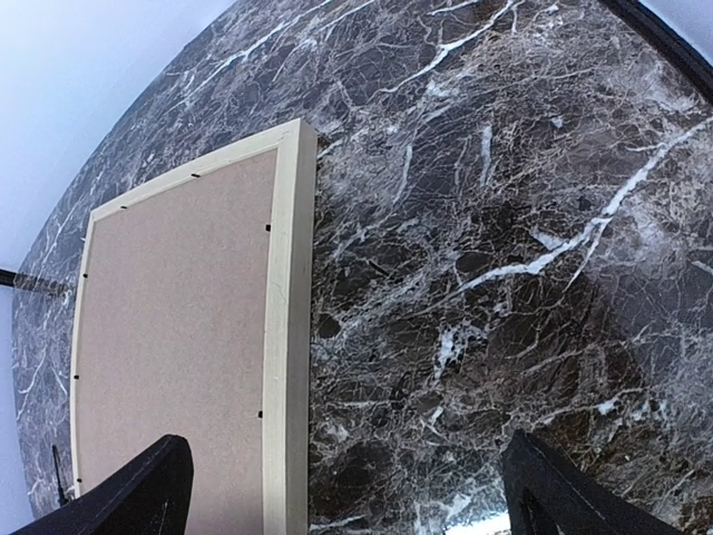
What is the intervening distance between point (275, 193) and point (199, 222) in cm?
8.5

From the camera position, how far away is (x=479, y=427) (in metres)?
0.184

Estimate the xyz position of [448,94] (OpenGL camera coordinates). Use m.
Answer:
(0.070, 0.119, -0.236)

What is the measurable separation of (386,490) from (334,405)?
63mm

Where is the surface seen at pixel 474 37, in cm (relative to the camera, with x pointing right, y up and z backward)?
(9.4, 17.0, -23.5)

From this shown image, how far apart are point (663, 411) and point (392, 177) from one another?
0.700 feet

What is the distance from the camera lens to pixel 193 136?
1.219ft

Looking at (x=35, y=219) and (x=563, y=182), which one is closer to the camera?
(x=563, y=182)

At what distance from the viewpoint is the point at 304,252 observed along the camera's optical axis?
25.2 cm

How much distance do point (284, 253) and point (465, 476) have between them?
0.564 ft

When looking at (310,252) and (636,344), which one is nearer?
(636,344)

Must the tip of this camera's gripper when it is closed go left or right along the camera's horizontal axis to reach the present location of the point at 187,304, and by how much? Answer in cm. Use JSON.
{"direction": "left", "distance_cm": 12.6}

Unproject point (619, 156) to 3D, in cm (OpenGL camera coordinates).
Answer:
(15.7, 6.4, -17.4)

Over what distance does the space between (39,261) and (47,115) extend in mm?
292

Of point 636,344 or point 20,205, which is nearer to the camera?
point 636,344

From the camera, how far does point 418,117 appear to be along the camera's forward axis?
243 millimetres

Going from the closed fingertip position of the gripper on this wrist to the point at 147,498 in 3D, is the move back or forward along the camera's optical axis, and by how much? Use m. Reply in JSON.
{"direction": "back", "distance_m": 0.024}

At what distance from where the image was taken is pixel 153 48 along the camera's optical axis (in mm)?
457

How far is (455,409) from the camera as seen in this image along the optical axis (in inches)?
7.60

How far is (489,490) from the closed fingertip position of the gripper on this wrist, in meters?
0.129

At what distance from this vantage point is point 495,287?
0.648 feet

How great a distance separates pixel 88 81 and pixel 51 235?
29.8cm

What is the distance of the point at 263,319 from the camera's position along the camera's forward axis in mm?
242

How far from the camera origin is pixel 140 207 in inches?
13.98

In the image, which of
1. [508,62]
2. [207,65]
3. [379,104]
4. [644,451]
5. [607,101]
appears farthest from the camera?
[207,65]

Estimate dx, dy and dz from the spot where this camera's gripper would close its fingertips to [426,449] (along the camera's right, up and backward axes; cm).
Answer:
(4.4, -5.0, -10.1)

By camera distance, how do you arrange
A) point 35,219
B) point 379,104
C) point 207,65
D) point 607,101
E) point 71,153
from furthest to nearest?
1. point 35,219
2. point 71,153
3. point 207,65
4. point 379,104
5. point 607,101
